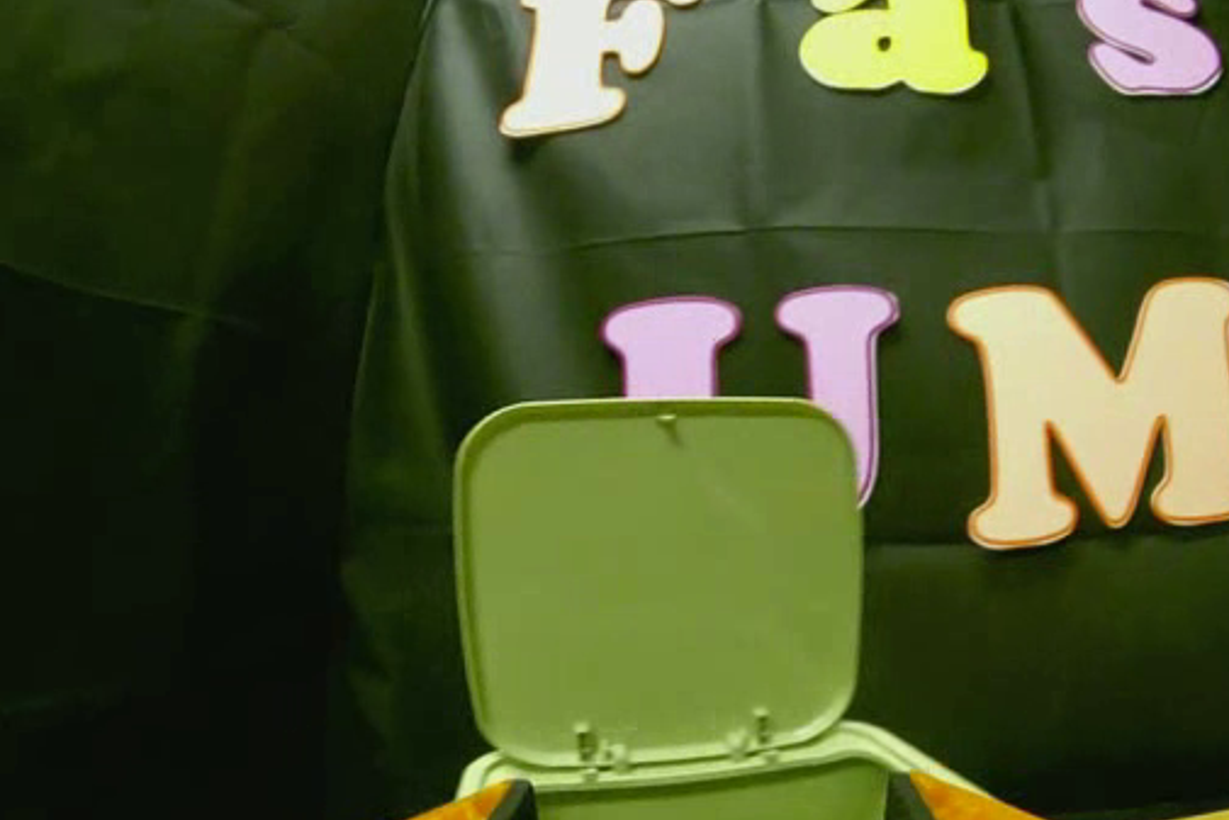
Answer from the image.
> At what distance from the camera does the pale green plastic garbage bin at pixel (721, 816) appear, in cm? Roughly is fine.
~35 cm
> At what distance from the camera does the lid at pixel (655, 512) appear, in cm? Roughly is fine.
~34 cm
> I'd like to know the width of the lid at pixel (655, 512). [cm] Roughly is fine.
~19 cm
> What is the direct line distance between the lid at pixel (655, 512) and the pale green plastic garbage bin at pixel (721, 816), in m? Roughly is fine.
~0.19 m
